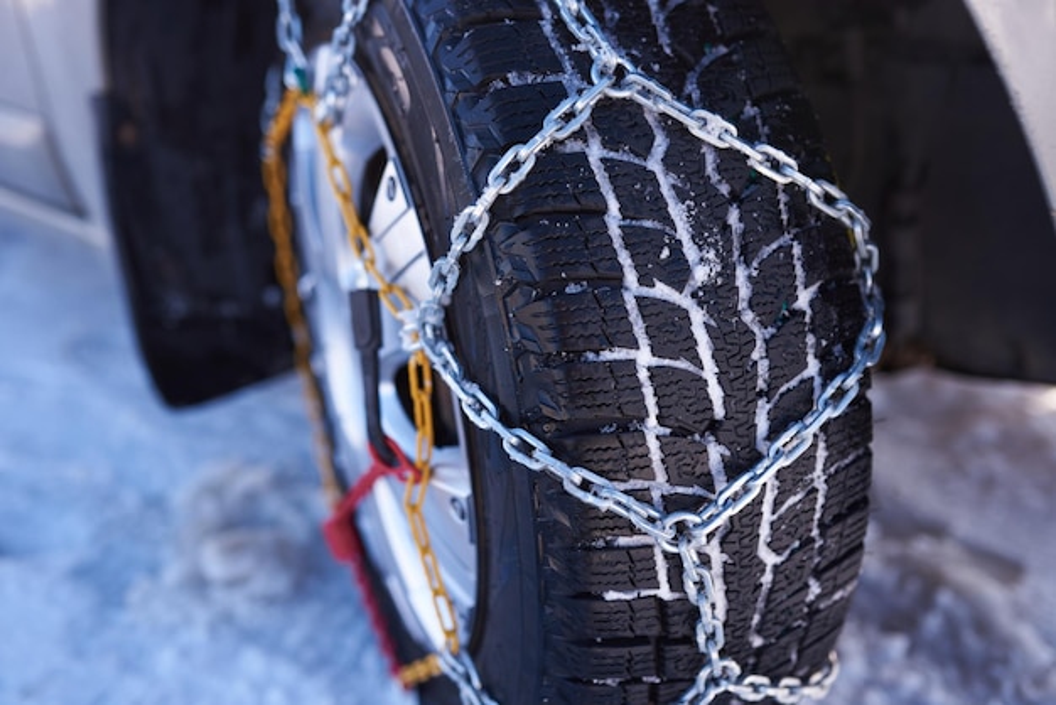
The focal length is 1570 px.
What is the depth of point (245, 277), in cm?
138.1
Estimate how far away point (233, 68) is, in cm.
126.6
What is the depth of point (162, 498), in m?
1.344
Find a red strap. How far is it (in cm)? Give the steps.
Location: (353, 543)
Endpoints: (370, 449), (393, 675)
Size in pixels = √((393 − 370)² + (675 − 449)²) = 227 px
Actual size ≈ 16.8 cm
Depth = focal length × actual size / size in pixels = 1570 × 16.8 / 227 = 116.2 cm
